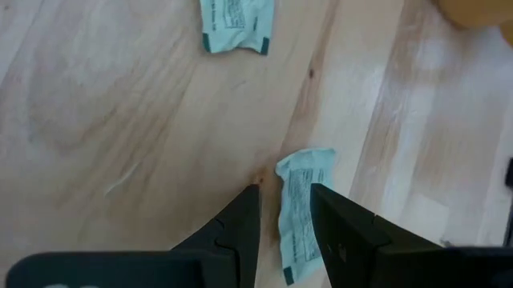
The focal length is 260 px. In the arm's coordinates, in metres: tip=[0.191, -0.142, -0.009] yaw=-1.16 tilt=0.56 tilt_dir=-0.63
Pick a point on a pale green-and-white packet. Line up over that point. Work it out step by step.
Pale green-and-white packet: pixel (237, 19)
Spot straight below the gripper: (275, 189)
Error right in the picture ~ -0.018 m
Error up in the picture ~ 0.070 m
Picture right, in the arm's axes = (cos(yaw), sin(yaw)) = (cos(-1.16), sin(-1.16)) = (0.399, -0.917)
Picture up, in the arm's axes = (-sin(yaw), cos(yaw)) = (0.917, 0.399)
Move = error right * picture right + error up * picture up = -0.018 * (0.399, -0.917) + 0.070 * (0.917, 0.399) = (0.057, 0.044) m
Target = tip + move = (0.191, -0.142) + (0.057, 0.044) = (0.248, -0.098) m
Length of the move = sqrt(0.057**2 + 0.044**2) = 0.072 m
Lined up before moving (within 0.02 m)? 0.072 >= 0.02, so no
